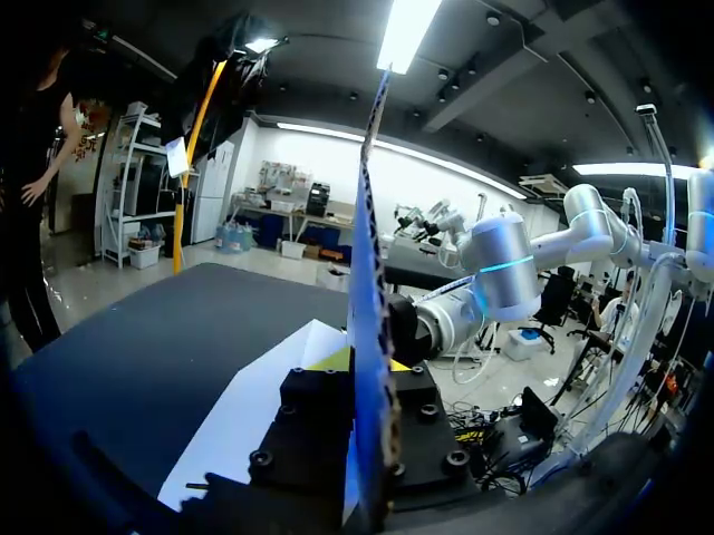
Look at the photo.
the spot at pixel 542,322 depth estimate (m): 2.31
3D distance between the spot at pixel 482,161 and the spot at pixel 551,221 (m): 3.01
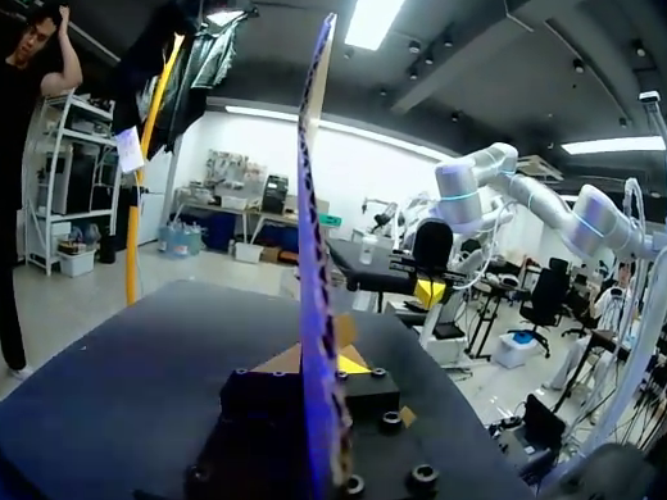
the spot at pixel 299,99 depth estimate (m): 4.20
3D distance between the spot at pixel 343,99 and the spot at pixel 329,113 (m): 0.39
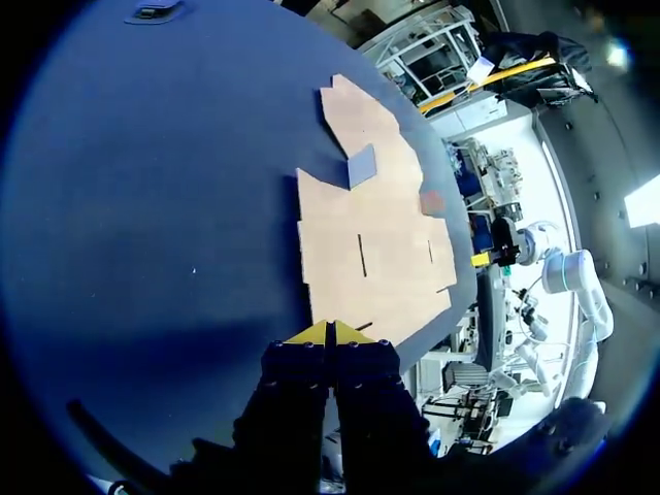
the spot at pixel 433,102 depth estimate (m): 0.92
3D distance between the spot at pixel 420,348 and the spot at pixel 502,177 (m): 5.11
